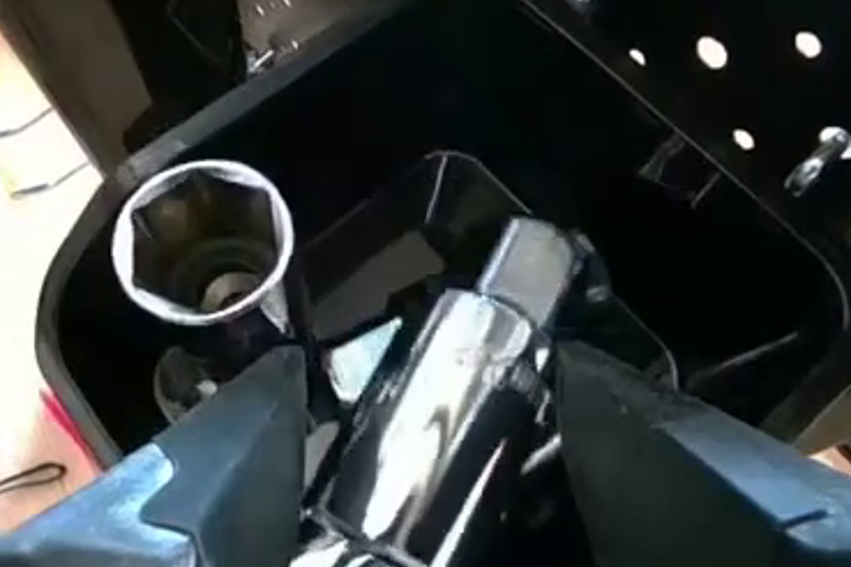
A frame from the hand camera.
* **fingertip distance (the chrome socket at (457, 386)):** 0.9 centimeters
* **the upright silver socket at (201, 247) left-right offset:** 3.9 centimeters to the left
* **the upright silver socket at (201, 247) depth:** 12.7 centimeters
